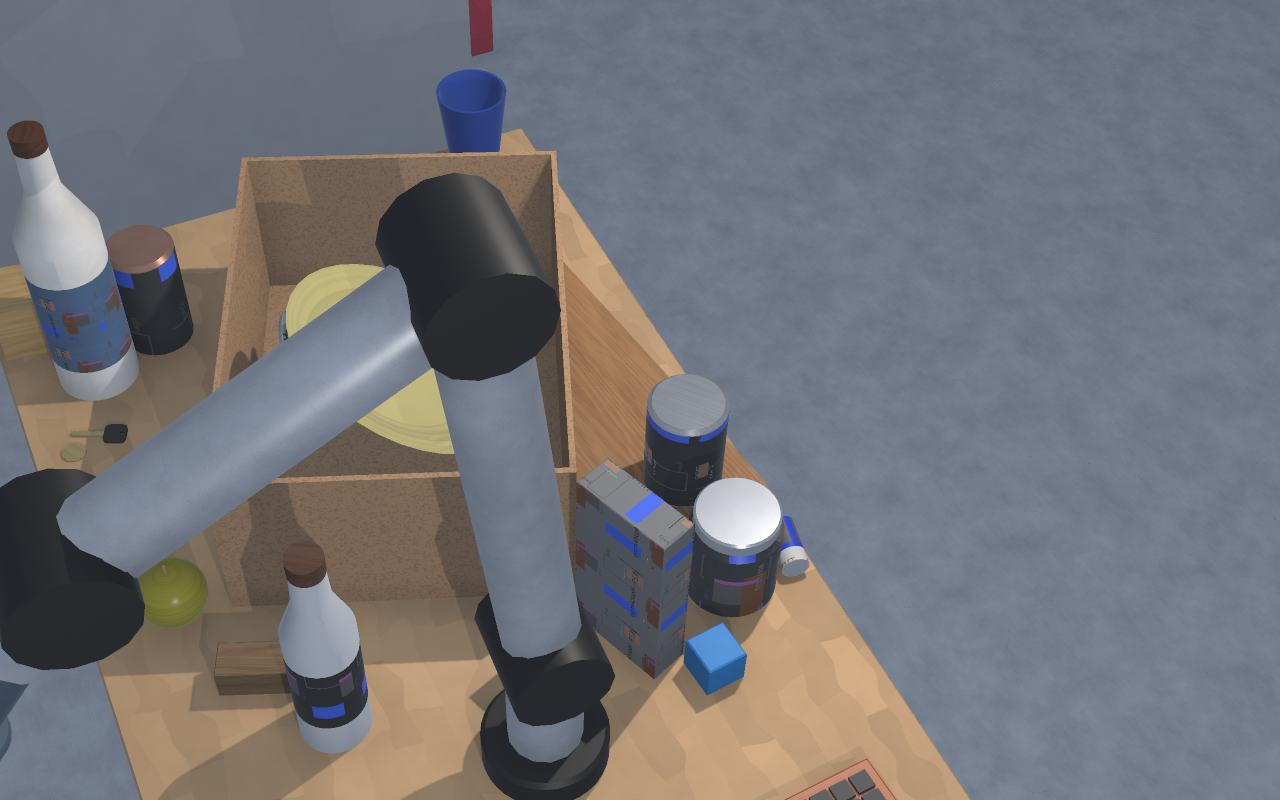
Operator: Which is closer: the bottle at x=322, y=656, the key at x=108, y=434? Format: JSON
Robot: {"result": "bottle"}
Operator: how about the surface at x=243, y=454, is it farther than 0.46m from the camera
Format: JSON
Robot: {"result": true}
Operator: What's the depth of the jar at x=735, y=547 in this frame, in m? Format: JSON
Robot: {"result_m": 1.39}
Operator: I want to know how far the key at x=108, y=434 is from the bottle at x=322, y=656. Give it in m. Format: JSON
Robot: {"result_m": 0.44}
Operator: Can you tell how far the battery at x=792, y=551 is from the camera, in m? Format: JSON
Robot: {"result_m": 1.49}
